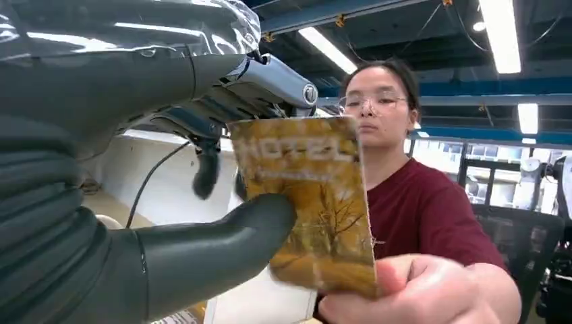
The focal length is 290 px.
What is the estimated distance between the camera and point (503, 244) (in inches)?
25.79

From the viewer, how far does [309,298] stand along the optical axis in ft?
1.376

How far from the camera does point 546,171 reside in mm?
1448

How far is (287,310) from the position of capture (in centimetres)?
39.4

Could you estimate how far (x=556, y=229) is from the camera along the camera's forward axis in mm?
570

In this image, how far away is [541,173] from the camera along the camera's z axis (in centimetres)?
145.2

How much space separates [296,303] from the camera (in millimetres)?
405

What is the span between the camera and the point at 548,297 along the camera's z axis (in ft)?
4.565
